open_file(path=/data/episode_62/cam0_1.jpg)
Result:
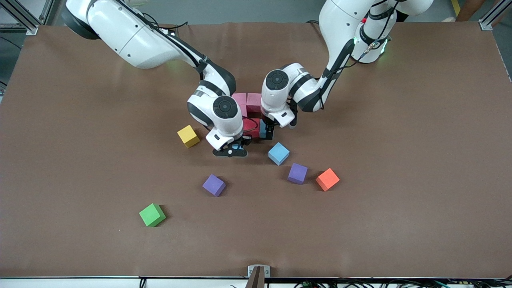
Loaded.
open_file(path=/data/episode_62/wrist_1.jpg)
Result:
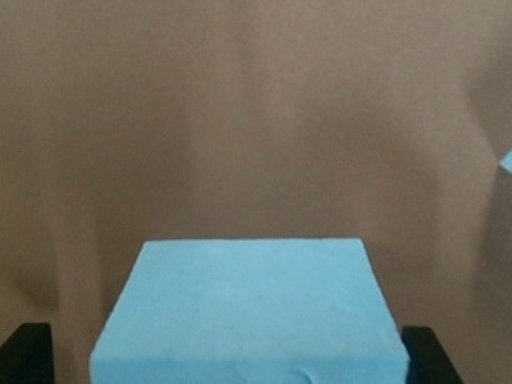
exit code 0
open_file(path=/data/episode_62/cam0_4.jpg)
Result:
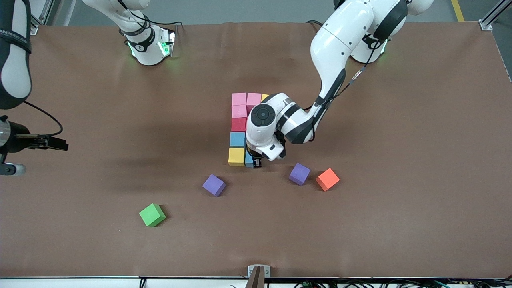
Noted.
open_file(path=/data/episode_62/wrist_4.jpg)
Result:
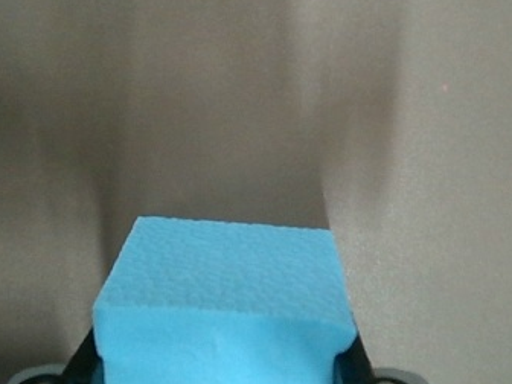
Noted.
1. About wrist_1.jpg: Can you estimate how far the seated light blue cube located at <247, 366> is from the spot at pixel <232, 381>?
approx. 0.4 cm
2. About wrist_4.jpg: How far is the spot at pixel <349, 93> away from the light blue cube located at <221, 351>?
approx. 8.2 cm
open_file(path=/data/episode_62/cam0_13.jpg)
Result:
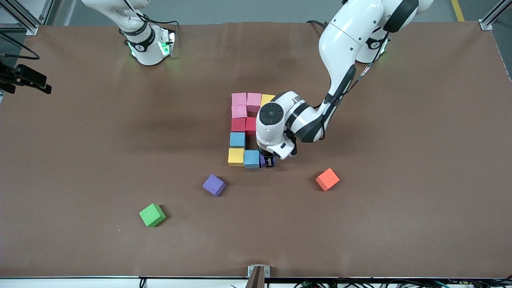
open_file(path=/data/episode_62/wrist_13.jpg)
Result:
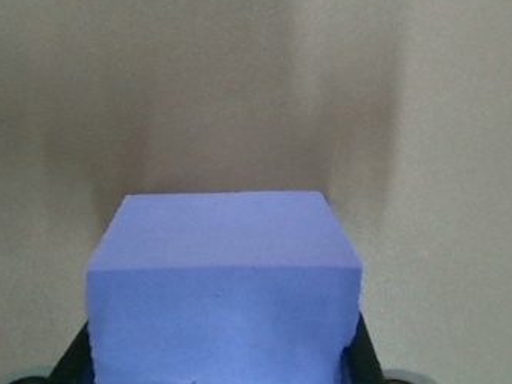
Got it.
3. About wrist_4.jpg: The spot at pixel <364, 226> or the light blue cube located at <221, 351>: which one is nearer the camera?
the light blue cube located at <221, 351>
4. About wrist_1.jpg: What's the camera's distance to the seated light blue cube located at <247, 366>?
approx. 11.7 cm
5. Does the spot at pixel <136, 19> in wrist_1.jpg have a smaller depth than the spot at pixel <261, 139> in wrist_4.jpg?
yes
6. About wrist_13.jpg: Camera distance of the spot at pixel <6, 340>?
approx. 19.5 cm
